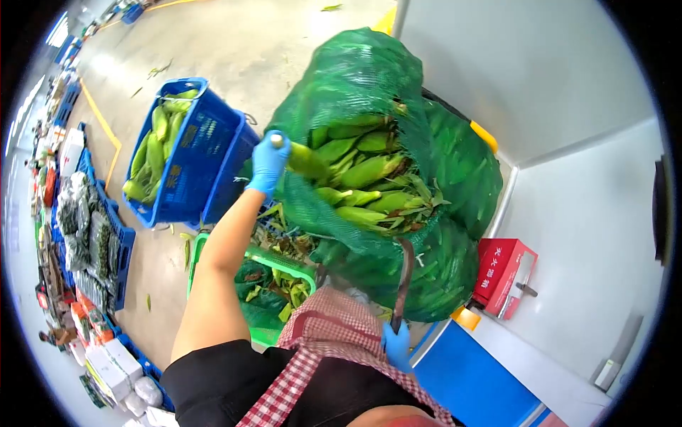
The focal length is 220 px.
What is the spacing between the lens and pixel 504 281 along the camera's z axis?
28.52 inches

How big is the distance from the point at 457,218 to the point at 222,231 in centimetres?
95.2

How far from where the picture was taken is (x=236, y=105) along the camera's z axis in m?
1.289

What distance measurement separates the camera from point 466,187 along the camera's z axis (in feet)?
2.932

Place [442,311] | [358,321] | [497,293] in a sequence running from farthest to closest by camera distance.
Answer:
1. [442,311]
2. [497,293]
3. [358,321]

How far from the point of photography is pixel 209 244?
1.030ft

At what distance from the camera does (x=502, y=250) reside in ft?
2.760

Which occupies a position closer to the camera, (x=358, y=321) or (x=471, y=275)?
(x=358, y=321)

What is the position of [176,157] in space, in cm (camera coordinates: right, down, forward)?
(-64.6, -21.7, 68.6)

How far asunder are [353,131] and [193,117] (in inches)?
25.33

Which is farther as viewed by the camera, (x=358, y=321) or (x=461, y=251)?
(x=461, y=251)

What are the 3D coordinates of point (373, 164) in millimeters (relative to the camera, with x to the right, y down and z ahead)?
(120, -153, 697)

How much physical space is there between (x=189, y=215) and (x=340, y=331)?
880 mm

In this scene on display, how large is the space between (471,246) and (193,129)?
4.479 ft

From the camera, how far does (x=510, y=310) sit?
711 millimetres

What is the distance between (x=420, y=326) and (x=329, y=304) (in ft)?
3.061

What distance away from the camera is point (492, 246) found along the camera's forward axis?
3.013 ft

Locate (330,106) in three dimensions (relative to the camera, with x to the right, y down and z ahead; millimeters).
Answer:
(-16, -294, 566)

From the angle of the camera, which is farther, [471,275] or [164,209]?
[471,275]

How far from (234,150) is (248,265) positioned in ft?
1.957

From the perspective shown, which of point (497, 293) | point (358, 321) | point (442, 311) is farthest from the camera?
point (442, 311)

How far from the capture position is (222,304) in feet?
0.768

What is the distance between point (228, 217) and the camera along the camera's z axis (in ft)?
1.170
